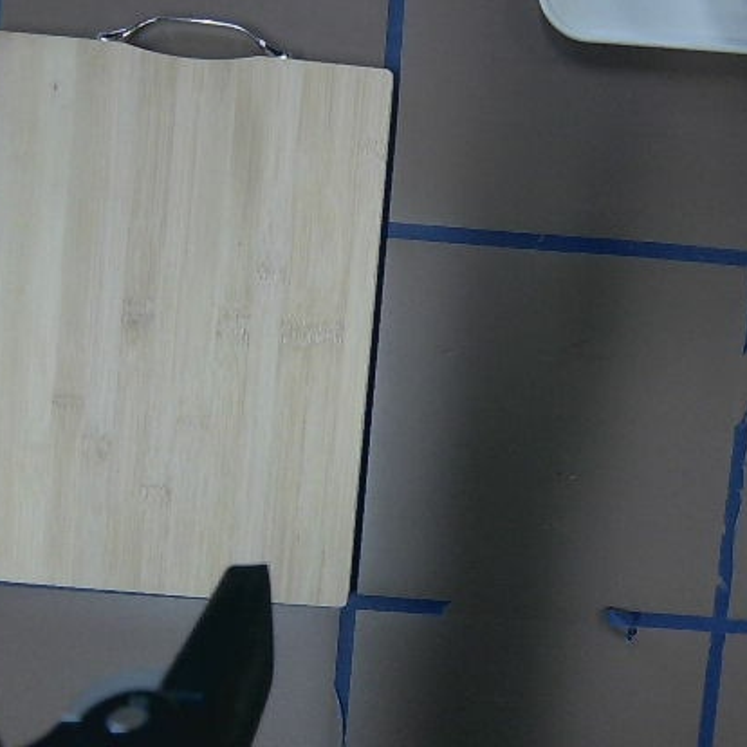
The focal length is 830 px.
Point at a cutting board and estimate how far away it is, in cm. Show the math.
Pixel: (177, 210)
Opposite edges: (146, 590), (190, 59)
Size in pixels = sqrt((190 - 146)^2 + (590 - 59)^2) = 533 px
True size: about 32.7 cm
Distance = focal length * true size / size in pixels = 830 * 32.7 / 533 = 50.9 cm
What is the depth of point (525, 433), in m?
0.53
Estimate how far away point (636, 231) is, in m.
0.52
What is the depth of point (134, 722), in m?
0.10
